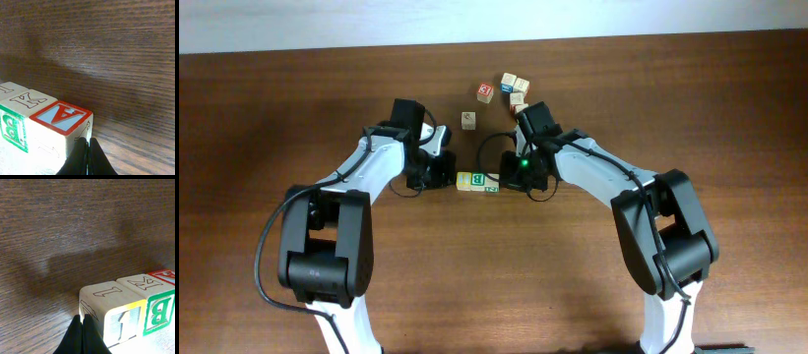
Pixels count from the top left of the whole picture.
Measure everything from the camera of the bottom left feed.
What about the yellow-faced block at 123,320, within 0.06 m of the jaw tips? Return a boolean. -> true
